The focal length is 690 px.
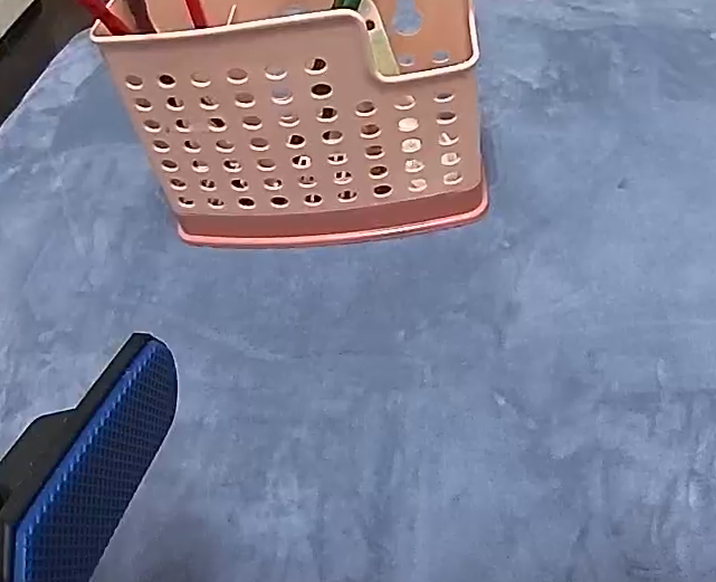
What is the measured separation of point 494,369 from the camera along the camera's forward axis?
0.327 meters

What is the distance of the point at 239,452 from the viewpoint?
0.323m

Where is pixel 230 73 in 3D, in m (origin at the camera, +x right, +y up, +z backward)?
(-0.061, 0.098, -0.306)

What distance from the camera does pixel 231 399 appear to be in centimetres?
34.3

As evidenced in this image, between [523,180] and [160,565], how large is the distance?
0.288 m

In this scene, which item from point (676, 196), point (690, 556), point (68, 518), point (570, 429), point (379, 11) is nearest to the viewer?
point (68, 518)

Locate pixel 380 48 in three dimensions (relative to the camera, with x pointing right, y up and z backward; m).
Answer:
(0.009, 0.109, -0.300)

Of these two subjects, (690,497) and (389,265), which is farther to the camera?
(389,265)

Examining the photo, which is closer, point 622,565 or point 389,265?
point 622,565

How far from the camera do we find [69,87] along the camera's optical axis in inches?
21.35

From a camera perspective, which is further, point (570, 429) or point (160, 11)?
point (160, 11)

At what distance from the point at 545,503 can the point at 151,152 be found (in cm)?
26.2

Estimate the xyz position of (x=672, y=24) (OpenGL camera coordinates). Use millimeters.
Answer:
(241, 200, -462)

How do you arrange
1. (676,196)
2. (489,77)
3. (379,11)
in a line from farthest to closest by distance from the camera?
(489,77) > (676,196) > (379,11)

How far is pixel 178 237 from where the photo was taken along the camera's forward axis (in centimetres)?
41.5

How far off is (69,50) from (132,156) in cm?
19.7

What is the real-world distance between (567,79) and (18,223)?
0.399 meters

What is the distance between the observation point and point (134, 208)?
43.7 cm

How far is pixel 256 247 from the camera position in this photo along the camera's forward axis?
1.307 feet

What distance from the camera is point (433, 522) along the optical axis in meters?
0.288

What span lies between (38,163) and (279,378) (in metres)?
0.282

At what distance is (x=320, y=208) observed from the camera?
14.73 inches

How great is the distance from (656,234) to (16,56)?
0.627 m
